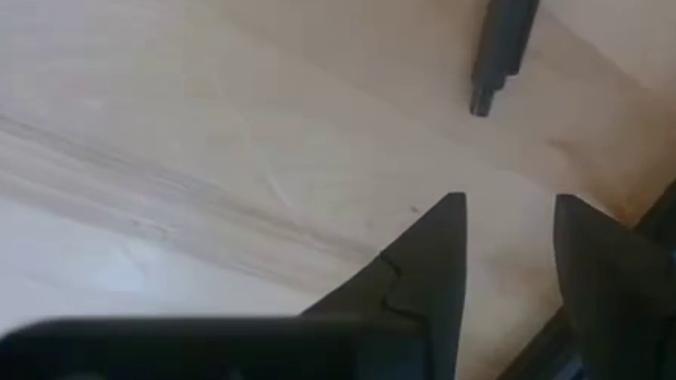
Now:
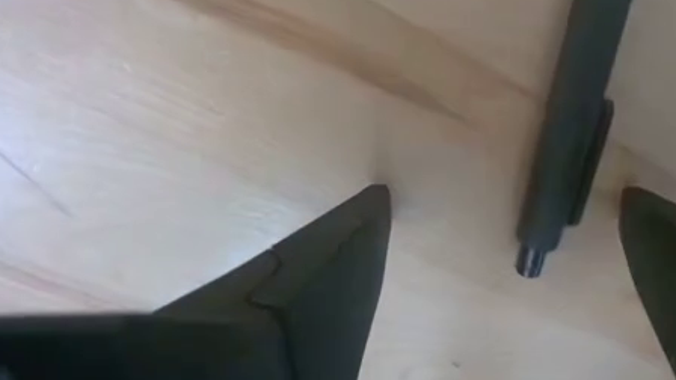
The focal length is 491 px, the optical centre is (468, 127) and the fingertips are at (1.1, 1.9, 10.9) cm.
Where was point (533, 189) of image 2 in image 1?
[483, 43]
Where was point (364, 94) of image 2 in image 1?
out of view
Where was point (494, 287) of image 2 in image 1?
[448, 131]
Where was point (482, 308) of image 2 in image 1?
[438, 152]
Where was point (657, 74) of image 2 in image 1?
out of view
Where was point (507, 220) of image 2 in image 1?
[463, 70]
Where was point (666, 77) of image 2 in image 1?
out of view
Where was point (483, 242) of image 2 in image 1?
[442, 91]
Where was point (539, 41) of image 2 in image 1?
out of view
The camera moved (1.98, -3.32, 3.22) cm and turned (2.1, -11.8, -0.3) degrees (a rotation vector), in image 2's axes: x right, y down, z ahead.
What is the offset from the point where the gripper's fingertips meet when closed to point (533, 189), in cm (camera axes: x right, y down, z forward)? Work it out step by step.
Match in image 1: (483, 43)
Lens distortion: small
Corrected for the turn = (483, 43) rotated by (-2.1, 11.8, 0.3) degrees = (586, 60)
Disparity in y = 60 - 189 = -129 px
Pixels from centre = 60 - 127 = -67 px
Depth = (focal length * move down - pixels from centre * move ahead) / disparity = (491 * (-3.32) - (-67) * 3.22) / (-129) = (-1630.12 - (-215.74)) / (-129) = -1414.38 / (-129) = 11.0 cm
Right of the camera = (x - centre x) * depth / focal length = (533 - 468) * 11.0 / 491 = 1.5 cm
Down from the camera = (y - centre y) * depth / focal length = (189 - 127) * 11.0 / 491 = 1.4 cm
Offset = (right, down, depth) - fingertips = (1.5, 1.4, 11.0) - (1.1, 1.9, 10.9) = (0.4, -0.5, 0.1) cm
Would the fingertips close on that exact spot? yes
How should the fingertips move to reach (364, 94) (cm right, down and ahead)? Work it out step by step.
Match in image 1: out of view, so can't triangulate
Estimated depth ~ 10.1 cm
Right of the camera = (x - centre x) * depth / focal length = (364 - 468) * 10.1 / 491 = -2.1 cm
Down from the camera = (y - centre y) * depth / focal length = (94 - 127) * 10.1 / 491 = -0.7 cm
Offset = (right, down, depth) - fingertips = (-2.1, -0.7, 10.1) - (1.1, 1.9, 10.9) = (-3.2, -2.6, -0.8) cm
Would the fingertips close on that exact spot? no
